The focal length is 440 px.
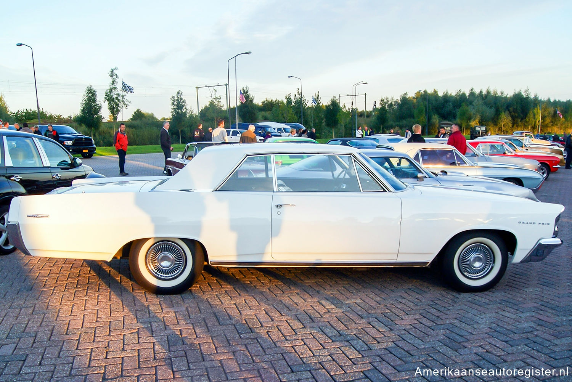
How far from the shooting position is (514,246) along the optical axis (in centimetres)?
462

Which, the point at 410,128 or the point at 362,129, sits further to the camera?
the point at 410,128

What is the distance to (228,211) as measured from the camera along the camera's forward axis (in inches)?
169

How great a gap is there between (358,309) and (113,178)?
378 centimetres

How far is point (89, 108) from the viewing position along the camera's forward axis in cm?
4322

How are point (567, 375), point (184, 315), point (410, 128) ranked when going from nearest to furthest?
point (567, 375) → point (184, 315) → point (410, 128)

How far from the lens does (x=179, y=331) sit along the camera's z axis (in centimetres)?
363

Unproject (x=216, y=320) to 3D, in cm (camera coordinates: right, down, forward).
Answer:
(-61, 114, 386)

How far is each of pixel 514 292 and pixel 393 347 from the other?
2.04 meters

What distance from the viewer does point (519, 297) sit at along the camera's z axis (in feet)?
14.8

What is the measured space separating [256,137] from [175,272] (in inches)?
388

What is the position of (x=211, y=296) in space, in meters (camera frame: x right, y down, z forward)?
(-0.76, 1.07, 4.45)

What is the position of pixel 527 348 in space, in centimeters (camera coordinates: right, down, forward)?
(187, 122, 340)

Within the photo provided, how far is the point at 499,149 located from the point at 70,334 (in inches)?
653

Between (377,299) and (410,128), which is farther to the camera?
(410,128)

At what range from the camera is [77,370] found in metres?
3.01

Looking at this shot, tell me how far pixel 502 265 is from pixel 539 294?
512mm

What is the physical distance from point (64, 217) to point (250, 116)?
65.2m

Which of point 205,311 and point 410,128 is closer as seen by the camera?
point 205,311

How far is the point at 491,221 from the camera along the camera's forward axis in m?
4.44

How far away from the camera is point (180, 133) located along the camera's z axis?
5141 cm

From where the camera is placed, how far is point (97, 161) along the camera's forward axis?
74.5 feet

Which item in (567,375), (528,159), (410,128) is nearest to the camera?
(567,375)
